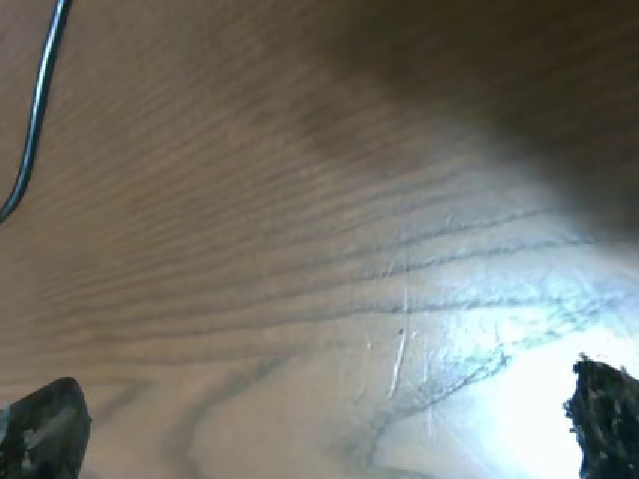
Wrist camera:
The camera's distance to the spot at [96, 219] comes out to 207 millimetres.
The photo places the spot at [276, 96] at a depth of 154 millimetres.
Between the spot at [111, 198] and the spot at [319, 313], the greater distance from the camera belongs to the spot at [111, 198].
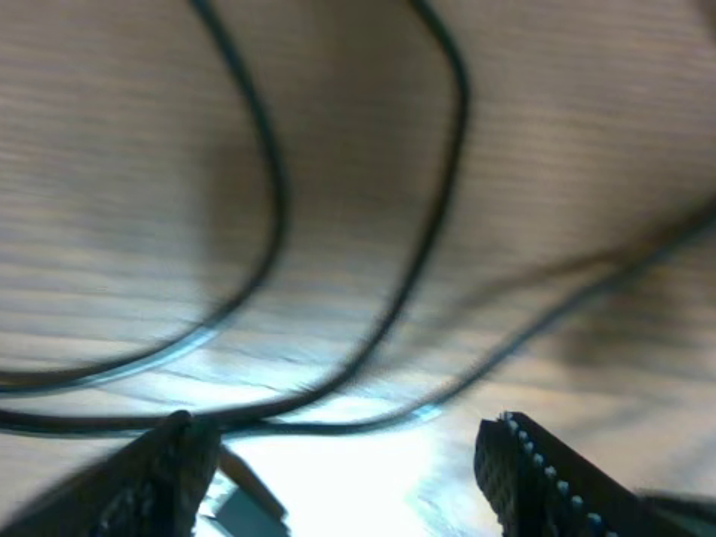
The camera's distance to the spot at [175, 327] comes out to 155 millimetres.
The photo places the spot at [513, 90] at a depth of 164 millimetres.
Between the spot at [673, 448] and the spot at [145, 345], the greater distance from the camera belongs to the spot at [673, 448].
